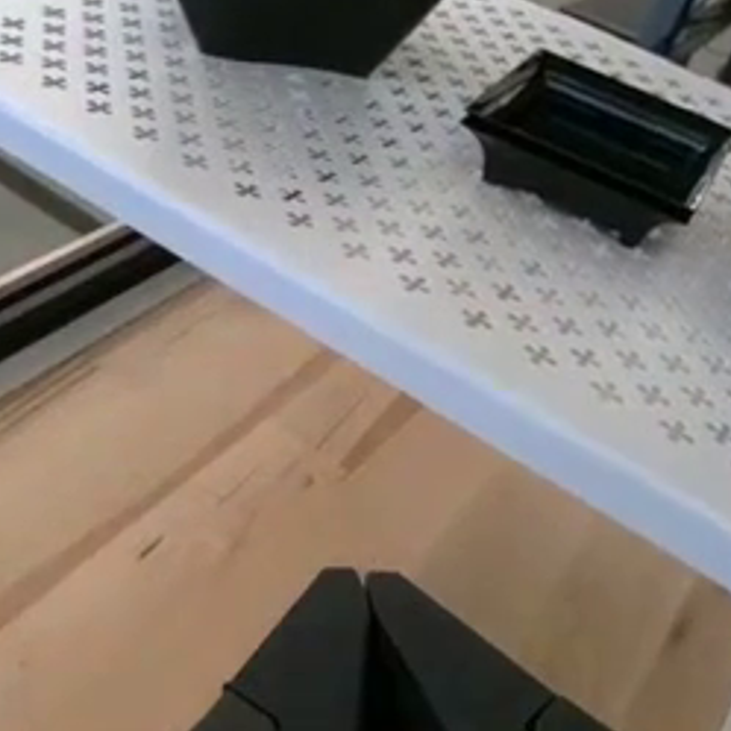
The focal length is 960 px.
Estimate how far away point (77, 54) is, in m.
0.258
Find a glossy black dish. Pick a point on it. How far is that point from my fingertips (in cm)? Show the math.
Where the fingertips would meet: at (377, 624), depth ≈ 11.0 cm
Glossy black dish: at (585, 139), depth ≈ 25.8 cm
Forward = object depth - fingertip depth = 25.8 - 11.0 = 14.8 cm
Right of the fingertips ≈ 7.1 cm
Down from the fingertips ≈ -10.6 cm
Distance = √(forward² + right² + down²) = √(14.8² + 7.1² + (-10.6)²) = 19.5 cm
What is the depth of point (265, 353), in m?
0.428
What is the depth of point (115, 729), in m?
0.287
